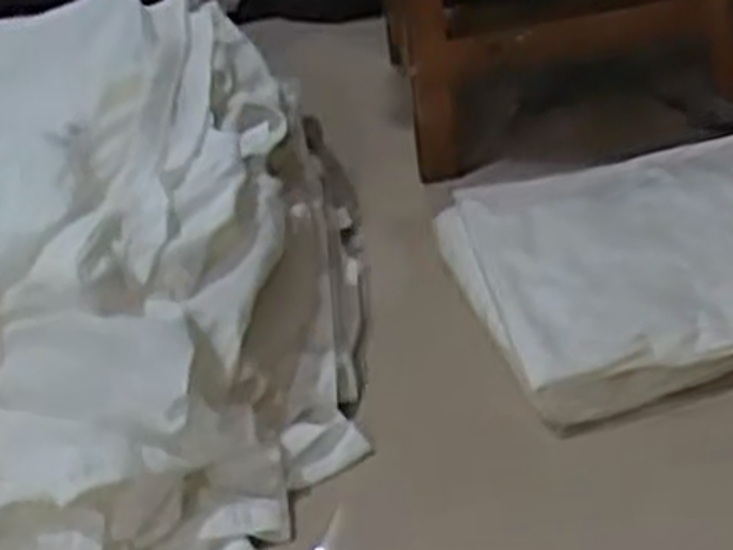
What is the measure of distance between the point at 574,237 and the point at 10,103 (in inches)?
22.34

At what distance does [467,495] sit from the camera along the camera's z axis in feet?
2.632

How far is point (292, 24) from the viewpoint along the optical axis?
1.525 meters

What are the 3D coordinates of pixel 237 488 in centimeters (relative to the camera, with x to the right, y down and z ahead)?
(-8.3, 14.1, 80.1)

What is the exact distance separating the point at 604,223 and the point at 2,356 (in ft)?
1.494

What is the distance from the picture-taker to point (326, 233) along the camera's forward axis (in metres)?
1.036

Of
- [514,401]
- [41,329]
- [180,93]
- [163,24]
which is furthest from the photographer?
[163,24]

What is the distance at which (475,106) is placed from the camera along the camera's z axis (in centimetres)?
120.6

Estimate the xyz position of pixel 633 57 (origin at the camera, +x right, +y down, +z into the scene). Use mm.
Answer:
(270, -219, 1202)

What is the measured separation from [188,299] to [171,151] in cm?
15.4

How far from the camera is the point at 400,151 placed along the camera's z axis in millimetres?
1218

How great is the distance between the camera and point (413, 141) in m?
1.220

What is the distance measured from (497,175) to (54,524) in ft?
1.737

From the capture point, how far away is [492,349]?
0.908 m

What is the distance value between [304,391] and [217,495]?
4.35 inches

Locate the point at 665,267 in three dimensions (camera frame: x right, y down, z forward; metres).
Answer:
(0.224, -0.006, 0.883)

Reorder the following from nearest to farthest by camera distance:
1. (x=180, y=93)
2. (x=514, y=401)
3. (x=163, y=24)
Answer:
1. (x=514, y=401)
2. (x=180, y=93)
3. (x=163, y=24)

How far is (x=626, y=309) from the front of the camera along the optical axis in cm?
84.7

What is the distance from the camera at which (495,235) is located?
3.123 feet

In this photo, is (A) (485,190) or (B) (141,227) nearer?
(B) (141,227)

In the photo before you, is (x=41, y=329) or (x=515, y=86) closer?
(x=41, y=329)

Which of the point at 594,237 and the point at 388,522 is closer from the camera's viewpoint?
the point at 388,522

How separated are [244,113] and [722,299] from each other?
1.424ft
